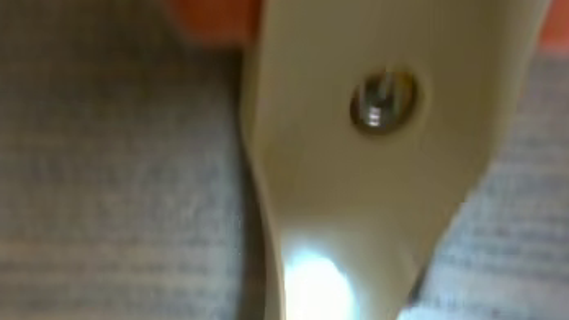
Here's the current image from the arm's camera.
Determine whether pixel (368,49) or pixel (223,195) is closer to the camera. Tell me briefly.
Pixel (368,49) is closest.

How far off is pixel (542,160) from whoever took this picture in meters? Tell me briefly.
Looks like 0.100 m.

what depth is pixel (87,165) at
[meters] Tell me briefly.
Estimated at 0.084 m.

How far is pixel (87,165) located from pixel (542,160) in meters? Tell me briefly.
0.078 m

Estimate the real-world distance between pixel (141,173) and pixel (430,283). [meters] Tell me briefly.
They're about 0.061 m apart.

Distance of pixel (370,270) from the lens in meters? Tell me briefly.
It's about 0.084 m away.

